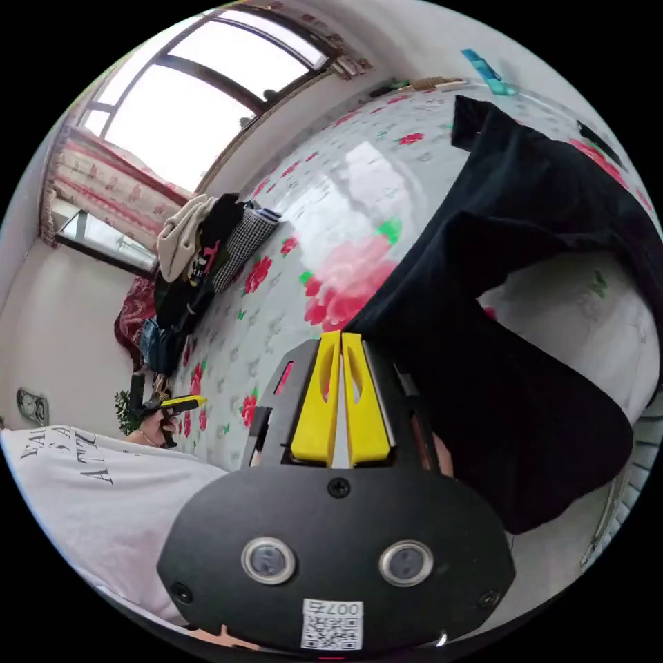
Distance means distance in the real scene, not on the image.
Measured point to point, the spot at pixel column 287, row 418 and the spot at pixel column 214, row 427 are 0.56 metres apart.
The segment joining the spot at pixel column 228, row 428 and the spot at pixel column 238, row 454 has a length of 0.08 metres.
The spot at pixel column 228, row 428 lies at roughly 0.42 metres from the camera.
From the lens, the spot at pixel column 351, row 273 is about 0.32 metres away.
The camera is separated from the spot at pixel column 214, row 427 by 0.47 metres.
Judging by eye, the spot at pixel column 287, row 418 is 0.07 metres from the camera.
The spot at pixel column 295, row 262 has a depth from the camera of 0.43 metres.
